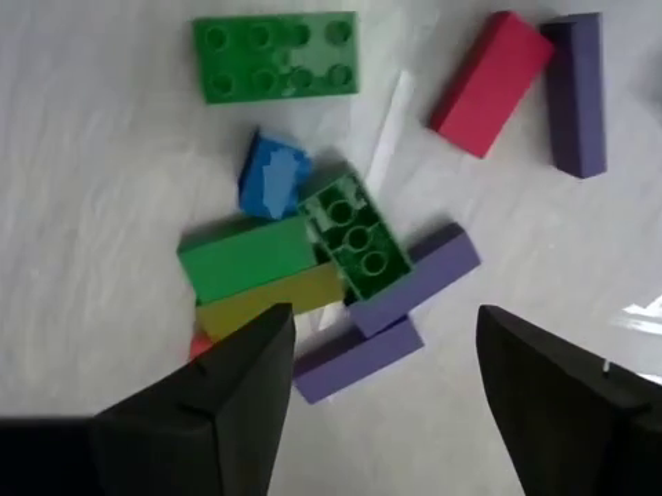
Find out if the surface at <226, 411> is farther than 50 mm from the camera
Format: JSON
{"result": true}
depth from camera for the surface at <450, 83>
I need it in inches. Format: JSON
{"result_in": 8.4}
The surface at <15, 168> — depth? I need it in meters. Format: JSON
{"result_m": 0.195}
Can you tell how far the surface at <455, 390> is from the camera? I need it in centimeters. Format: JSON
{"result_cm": 29.5}
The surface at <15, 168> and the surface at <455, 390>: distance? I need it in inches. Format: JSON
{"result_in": 10.7}
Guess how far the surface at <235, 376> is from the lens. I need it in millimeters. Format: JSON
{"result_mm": 68}
